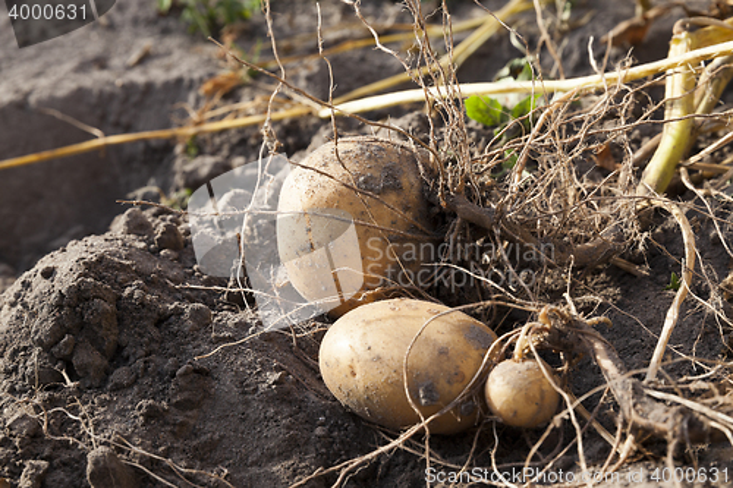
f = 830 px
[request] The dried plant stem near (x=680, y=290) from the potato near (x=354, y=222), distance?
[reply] 164mm.
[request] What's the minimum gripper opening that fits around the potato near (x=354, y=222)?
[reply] 86mm.
